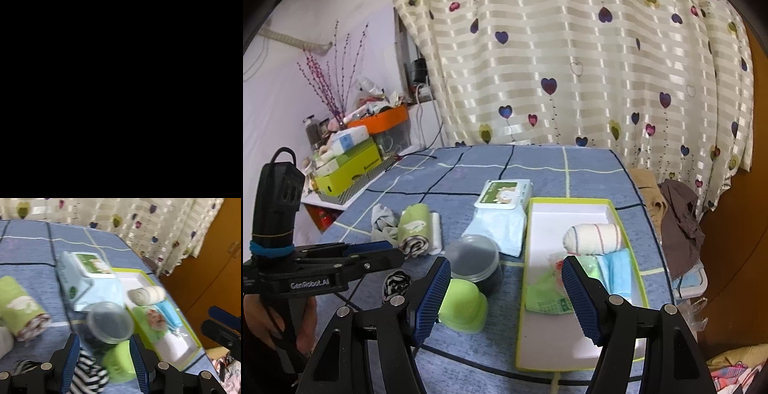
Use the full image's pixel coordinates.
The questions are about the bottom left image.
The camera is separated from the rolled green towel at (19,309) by 15.8 centimetres.
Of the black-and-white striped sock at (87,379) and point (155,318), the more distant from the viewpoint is point (155,318).
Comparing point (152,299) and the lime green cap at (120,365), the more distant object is point (152,299).
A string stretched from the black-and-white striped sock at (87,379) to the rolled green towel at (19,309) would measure 12.4 centimetres.
